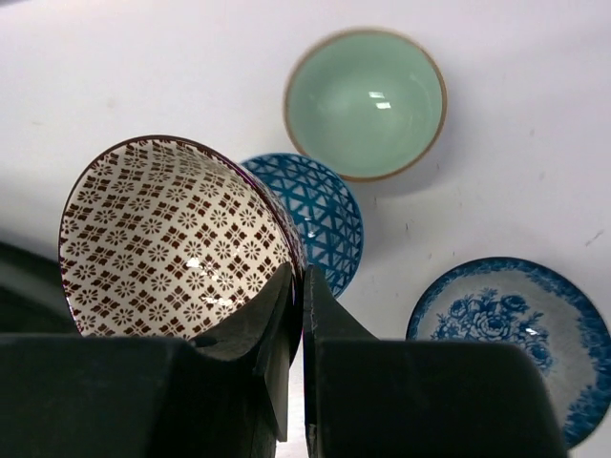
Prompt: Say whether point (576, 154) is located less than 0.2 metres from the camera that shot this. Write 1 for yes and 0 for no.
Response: 0

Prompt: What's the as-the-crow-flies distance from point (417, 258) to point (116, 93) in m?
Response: That's roughly 0.332 metres.

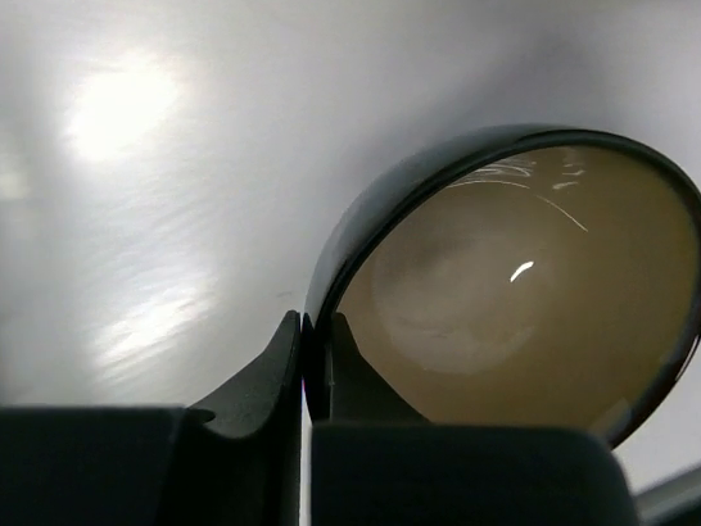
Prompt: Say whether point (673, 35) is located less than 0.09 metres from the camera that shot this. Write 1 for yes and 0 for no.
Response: 0

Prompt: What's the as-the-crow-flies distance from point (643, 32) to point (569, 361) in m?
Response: That's roughly 0.124 metres.

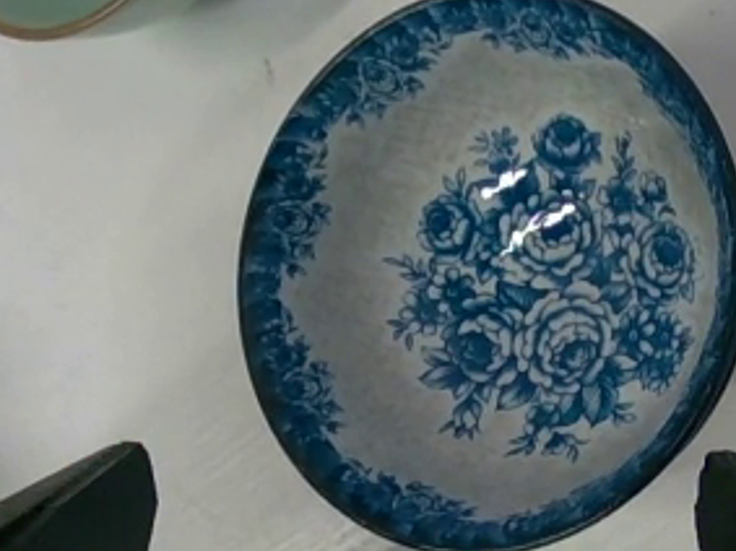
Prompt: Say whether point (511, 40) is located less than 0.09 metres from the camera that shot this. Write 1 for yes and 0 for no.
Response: 0

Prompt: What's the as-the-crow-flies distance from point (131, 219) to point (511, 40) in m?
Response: That's roughly 0.186 metres.

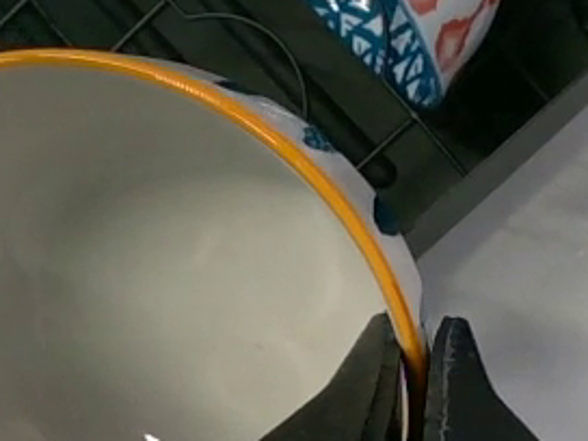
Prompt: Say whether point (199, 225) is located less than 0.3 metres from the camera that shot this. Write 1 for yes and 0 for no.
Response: 1

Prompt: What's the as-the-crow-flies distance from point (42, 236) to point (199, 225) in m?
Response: That's roughly 0.030 metres.

